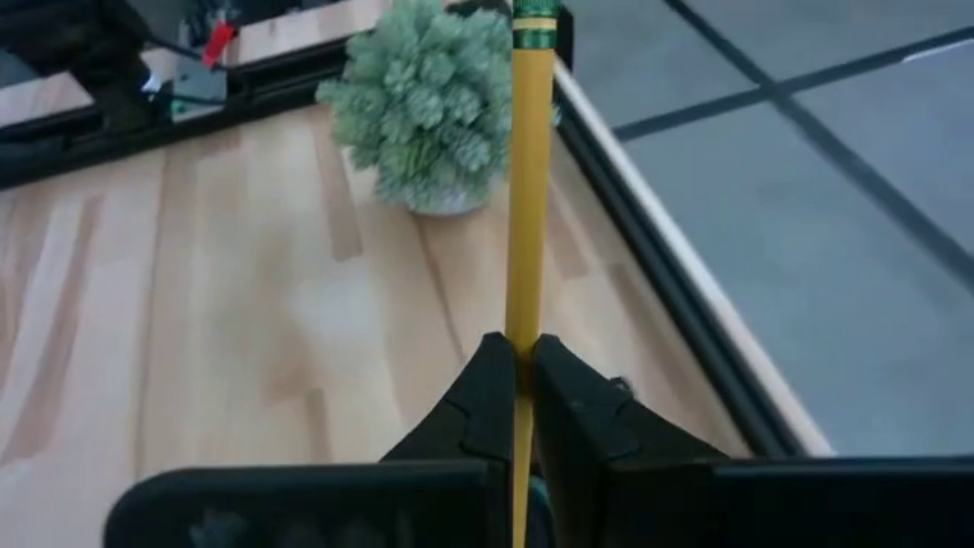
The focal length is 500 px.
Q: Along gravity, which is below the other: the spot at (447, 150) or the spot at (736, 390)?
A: The spot at (736, 390) is lower.
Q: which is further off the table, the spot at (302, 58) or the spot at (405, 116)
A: It's the spot at (405, 116).
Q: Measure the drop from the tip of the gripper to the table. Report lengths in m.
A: The tips are 0.193 m up.
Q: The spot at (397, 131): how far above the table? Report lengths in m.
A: It's 0.107 m up.
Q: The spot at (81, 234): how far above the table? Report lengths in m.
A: It's 0.000 m up.
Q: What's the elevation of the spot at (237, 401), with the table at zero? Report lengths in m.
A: Its height is 0.000 m.
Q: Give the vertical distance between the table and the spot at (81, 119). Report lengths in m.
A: Its height is 0.019 m.
